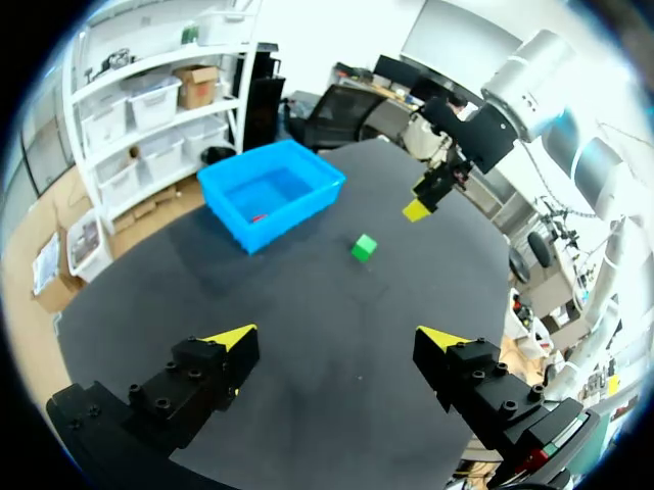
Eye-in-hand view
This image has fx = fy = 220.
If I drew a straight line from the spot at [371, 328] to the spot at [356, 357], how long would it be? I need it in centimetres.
5.5

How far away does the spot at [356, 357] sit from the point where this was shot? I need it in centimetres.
27.9

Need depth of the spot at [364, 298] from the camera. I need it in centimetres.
34.1

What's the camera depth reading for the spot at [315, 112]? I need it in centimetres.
108.1

